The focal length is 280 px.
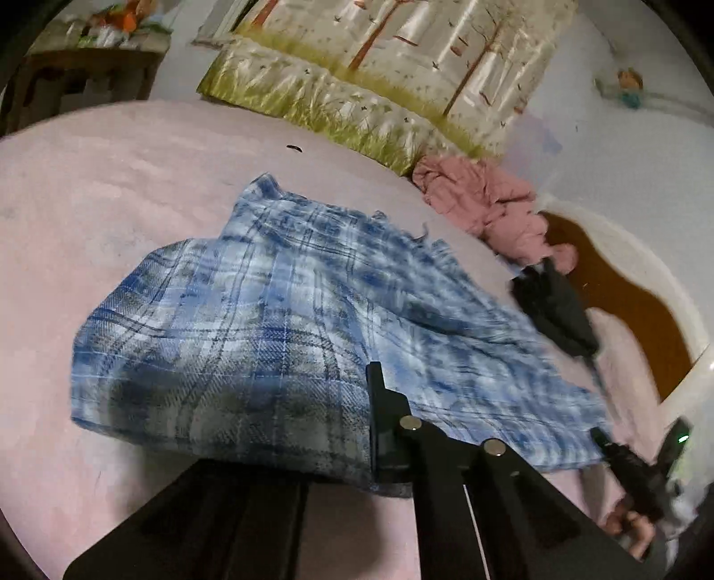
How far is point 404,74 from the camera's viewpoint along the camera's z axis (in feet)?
2.946

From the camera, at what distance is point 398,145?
110.8 centimetres

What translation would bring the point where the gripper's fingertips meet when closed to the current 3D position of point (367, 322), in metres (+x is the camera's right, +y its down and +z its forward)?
(0.010, -0.015, 0.092)

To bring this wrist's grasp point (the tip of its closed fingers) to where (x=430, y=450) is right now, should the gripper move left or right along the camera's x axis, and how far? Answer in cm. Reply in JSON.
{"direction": "right", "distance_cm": 2.2}

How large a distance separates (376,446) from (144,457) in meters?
0.098

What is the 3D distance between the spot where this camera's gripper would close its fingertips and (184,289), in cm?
11.4

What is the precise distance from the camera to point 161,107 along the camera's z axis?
1.605 feet

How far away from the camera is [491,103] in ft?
3.263

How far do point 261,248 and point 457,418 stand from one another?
20.5cm

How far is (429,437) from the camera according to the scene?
75 mm

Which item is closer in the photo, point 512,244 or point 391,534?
point 391,534

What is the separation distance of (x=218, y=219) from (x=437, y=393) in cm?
24.9

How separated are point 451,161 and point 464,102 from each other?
34.9 cm

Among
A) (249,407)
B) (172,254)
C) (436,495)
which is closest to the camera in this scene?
(436,495)

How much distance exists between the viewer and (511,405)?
0.232 meters

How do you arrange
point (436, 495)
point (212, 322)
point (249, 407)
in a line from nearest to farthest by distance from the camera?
1. point (436, 495)
2. point (249, 407)
3. point (212, 322)

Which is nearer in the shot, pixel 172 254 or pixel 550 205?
pixel 172 254

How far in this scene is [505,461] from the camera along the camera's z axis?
0.062m

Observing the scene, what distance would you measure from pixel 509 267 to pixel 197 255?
1.012m

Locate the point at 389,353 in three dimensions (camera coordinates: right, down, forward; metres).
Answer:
(0.025, 0.041, 0.205)

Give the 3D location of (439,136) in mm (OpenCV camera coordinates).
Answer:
(401, -778, 1115)

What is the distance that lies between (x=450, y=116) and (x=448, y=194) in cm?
44.2

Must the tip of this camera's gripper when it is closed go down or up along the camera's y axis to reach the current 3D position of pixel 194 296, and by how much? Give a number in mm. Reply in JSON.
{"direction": "up", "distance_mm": 36}

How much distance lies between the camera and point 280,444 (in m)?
0.082

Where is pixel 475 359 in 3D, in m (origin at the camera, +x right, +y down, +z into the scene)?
(0.128, 0.065, 0.270)

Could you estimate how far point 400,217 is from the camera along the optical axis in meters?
0.584

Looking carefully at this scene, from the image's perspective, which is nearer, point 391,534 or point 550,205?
point 391,534
